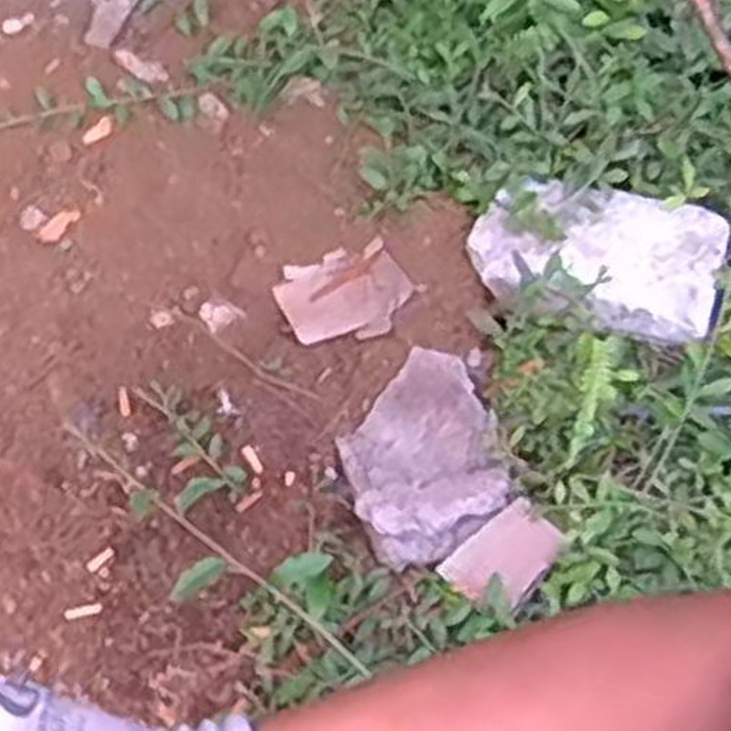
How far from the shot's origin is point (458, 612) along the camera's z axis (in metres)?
1.341

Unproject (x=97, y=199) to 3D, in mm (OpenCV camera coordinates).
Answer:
(-402, -249, 1674)

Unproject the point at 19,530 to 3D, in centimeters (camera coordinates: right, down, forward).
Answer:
(-42.6, 20.2, 137.8)

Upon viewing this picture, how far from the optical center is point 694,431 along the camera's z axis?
1455 mm

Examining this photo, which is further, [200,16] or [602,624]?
[200,16]

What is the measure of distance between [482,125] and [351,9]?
1.229 ft

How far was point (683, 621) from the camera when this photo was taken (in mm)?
412

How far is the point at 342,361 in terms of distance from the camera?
5.076ft

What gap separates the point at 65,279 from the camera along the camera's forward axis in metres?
1.593

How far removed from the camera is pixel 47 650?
1.306m

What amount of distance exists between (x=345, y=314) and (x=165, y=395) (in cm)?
28.8

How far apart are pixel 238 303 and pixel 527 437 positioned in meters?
0.450

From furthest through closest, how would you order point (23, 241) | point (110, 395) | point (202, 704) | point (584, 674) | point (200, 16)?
point (200, 16), point (23, 241), point (110, 395), point (202, 704), point (584, 674)

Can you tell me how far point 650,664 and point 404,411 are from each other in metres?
1.100

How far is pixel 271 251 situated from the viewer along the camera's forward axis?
1.650 m

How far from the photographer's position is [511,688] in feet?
1.316

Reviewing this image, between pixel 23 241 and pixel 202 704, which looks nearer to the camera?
pixel 202 704

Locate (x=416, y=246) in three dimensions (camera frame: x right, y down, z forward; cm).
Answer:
(7.7, -17.9, 168.0)

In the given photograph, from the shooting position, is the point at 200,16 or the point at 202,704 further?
the point at 200,16

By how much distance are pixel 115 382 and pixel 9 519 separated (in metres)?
0.223

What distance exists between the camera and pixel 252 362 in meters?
1.520

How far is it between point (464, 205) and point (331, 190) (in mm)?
210

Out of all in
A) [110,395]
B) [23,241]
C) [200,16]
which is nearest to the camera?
[110,395]
